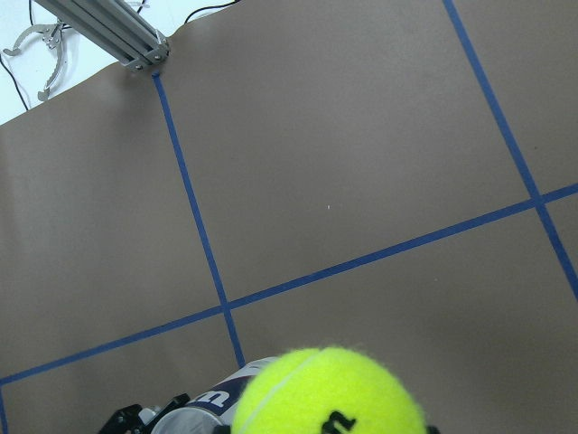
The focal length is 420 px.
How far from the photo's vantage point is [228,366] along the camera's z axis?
0.54m

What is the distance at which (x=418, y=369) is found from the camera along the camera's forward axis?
18.76 inches

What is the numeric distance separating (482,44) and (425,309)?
1.051ft

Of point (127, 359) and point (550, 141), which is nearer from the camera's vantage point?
point (550, 141)

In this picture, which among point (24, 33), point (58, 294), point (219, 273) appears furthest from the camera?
point (24, 33)

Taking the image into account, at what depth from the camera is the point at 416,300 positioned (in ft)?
1.59

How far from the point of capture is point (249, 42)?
1.904 ft

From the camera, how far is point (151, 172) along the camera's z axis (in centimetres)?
60.3

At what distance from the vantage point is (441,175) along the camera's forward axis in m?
0.49

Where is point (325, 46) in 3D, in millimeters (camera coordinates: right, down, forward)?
(48, -222, 549)

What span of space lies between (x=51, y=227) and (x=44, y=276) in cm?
7.5

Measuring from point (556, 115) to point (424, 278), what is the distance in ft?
0.77

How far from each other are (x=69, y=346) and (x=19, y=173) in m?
0.29

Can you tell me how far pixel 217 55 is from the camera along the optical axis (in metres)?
0.59

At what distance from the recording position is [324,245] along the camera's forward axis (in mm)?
522

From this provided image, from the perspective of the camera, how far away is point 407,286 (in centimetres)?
48.9

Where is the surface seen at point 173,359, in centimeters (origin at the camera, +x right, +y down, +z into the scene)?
(-15.6, 19.4, 56.2)

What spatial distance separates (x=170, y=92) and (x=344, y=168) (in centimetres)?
28.3

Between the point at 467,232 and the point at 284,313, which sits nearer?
the point at 467,232

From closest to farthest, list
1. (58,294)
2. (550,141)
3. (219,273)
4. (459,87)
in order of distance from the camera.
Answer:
(550,141) → (459,87) → (219,273) → (58,294)

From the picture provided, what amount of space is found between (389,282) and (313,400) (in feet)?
1.25

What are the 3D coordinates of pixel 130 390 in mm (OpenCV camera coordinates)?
(-219, 241, 575)
